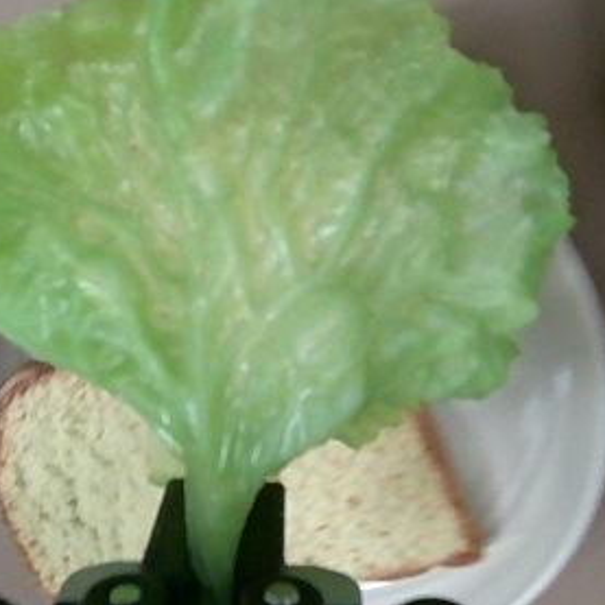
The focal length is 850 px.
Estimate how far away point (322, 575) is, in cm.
12.7
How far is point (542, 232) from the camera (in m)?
0.13
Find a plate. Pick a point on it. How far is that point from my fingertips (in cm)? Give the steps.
Where the fingertips would meet: at (229, 534), depth: about 16.4 cm
Plate: at (529, 446), depth: about 26.0 cm
Ahead = object depth - fingertip depth = 26.0 - 16.4 = 9.6 cm
Right of the fingertips: about 8.6 cm
Down from the fingertips: about 0.8 cm
Distance = sqrt(ahead^2 + right^2 + down^2) = sqrt(9.6^2 + 8.6^2 + 0.8^2) = 12.9 cm
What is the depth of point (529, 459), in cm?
26.0
